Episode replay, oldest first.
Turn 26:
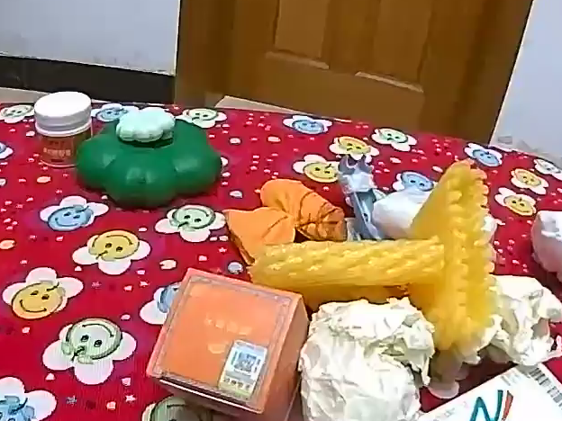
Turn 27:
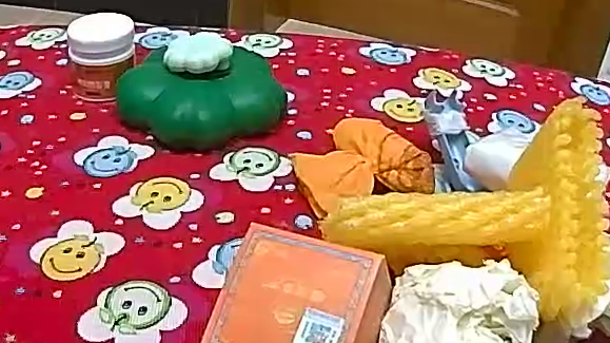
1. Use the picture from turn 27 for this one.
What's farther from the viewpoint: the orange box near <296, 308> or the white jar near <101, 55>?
In terms of distance to the camera, between the orange box near <296, 308> and the white jar near <101, 55> the larger belongs to the white jar.
